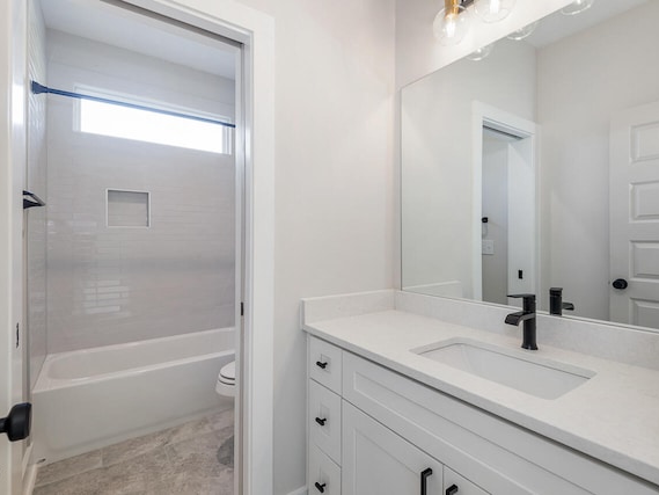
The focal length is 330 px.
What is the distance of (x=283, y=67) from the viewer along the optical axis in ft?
4.49

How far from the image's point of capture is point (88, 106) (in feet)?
7.80

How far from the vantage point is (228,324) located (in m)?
3.02

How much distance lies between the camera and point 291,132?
4.59ft

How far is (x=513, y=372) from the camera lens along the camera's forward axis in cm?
108

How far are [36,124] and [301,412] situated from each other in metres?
2.17

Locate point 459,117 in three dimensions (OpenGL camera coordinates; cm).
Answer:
(59, 59, -148)

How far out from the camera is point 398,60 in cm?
168

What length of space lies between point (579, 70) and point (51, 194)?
3.01m

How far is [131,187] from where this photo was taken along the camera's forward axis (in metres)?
2.56

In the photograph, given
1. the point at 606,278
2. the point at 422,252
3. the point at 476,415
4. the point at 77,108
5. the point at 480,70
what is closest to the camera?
the point at 476,415

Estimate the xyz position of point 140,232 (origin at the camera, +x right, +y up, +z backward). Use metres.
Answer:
(-1.51, 0.12, -2.61)

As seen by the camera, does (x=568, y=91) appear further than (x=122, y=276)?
No

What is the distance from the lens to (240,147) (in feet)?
4.60

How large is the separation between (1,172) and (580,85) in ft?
5.36

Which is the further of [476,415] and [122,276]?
[122,276]

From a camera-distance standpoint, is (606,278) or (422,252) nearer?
(606,278)

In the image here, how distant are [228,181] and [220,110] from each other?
64 cm

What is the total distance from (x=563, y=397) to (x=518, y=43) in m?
1.23

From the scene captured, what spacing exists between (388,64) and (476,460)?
171 centimetres

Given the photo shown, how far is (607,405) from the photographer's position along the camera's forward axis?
718 mm

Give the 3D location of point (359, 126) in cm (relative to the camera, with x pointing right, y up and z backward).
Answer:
(15, 59, -160)

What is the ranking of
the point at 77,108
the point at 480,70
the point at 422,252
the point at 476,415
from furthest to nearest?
the point at 77,108
the point at 422,252
the point at 480,70
the point at 476,415
